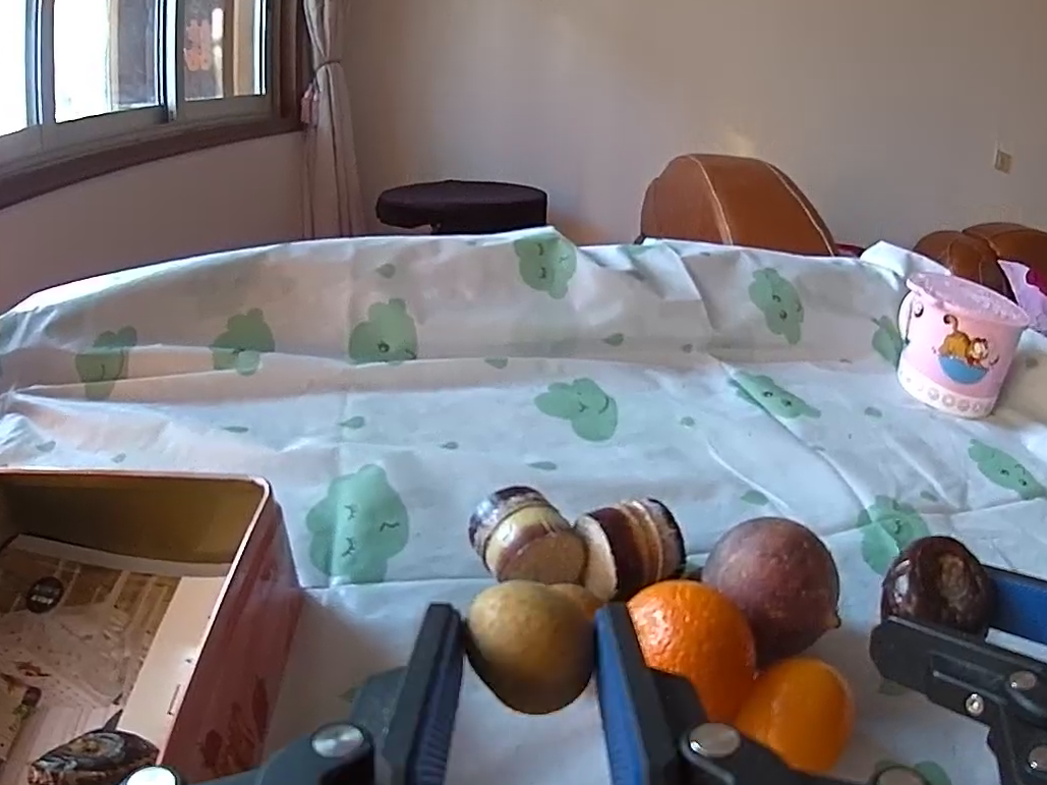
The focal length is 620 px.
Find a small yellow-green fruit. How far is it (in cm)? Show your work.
Location: (530, 647)
Edge pixels: (519, 712), (539, 581)
Size in pixels = sqrt((539 - 519)^2 + (712 - 581)^2) = 133 px
True size ≈ 2.5 cm
Distance = focal length * true size / size in pixels = 620 * 2.5 / 133 = 11.7 cm
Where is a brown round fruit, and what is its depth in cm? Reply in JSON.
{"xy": [774, 585], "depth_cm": 17.5}
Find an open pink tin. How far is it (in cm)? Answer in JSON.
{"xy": [260, 575], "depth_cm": 17.1}
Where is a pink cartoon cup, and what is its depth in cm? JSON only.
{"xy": [957, 351], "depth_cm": 35.4}
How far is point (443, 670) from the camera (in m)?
0.098
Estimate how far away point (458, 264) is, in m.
0.402
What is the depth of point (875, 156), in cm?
204.1
